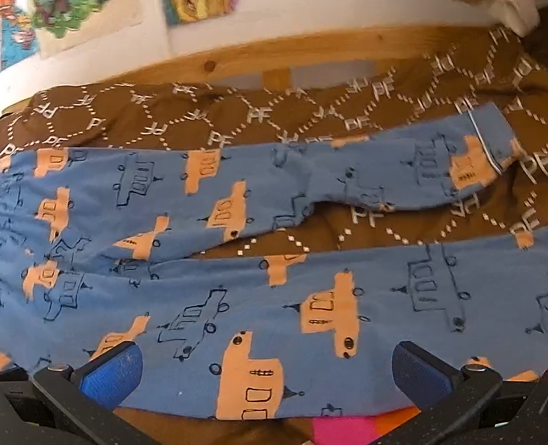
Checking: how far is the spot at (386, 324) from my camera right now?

25.1 cm

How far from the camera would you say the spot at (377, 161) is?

39.4 cm

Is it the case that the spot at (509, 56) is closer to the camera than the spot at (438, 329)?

No

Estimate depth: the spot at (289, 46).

60.0 cm

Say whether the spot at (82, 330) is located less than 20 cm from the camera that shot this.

No

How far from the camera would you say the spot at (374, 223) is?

35.5 cm

